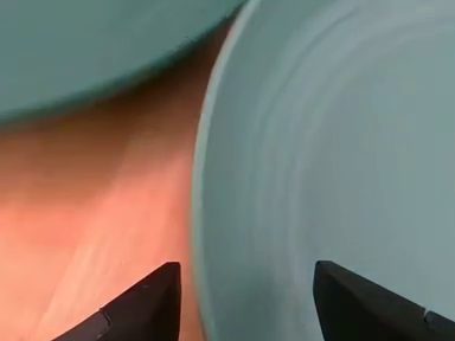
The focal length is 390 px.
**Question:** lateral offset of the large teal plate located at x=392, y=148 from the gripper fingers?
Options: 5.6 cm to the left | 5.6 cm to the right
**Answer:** 5.6 cm to the right

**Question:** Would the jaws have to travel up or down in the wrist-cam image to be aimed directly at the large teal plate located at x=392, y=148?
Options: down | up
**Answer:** up

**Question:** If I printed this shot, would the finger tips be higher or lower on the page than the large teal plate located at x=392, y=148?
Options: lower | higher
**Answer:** lower

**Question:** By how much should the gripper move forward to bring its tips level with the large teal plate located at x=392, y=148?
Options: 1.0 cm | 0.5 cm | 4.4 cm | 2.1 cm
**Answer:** 4.4 cm

